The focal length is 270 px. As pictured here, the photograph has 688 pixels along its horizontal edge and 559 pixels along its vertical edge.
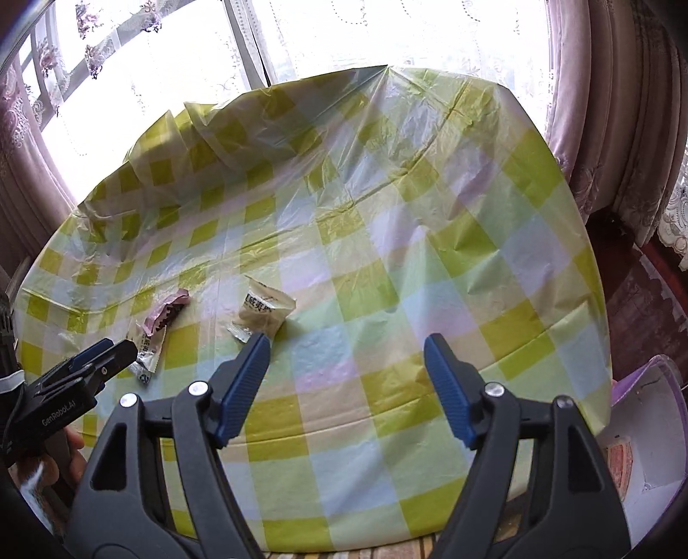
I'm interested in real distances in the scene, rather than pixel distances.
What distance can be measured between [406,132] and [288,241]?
8.55 inches

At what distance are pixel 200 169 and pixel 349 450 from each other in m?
0.54

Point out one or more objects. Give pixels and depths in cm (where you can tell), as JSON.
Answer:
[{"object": "pink packet", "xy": [165, 311], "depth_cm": 27.4}, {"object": "purple-rimmed white box", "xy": [653, 434]}, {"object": "lone cake packet", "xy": [264, 313], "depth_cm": 23.5}]

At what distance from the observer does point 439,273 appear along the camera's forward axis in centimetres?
24.7

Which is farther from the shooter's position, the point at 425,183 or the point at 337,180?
the point at 337,180

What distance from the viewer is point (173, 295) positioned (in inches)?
11.57

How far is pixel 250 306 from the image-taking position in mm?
236

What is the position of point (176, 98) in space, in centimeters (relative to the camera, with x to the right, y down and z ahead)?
(-45.4, -44.9, 48.1)

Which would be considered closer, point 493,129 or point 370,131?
point 493,129

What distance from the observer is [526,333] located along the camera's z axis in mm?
188

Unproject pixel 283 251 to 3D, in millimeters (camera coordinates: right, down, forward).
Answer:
(-81, -20, 325)

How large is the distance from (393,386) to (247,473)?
14.8cm

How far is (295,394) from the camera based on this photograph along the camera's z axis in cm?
20.5

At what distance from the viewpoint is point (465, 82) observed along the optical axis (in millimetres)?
227

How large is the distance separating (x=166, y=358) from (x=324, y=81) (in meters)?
0.52

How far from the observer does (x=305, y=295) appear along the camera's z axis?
0.27 metres

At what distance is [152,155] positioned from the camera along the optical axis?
40.6 cm

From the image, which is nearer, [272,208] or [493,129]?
[493,129]
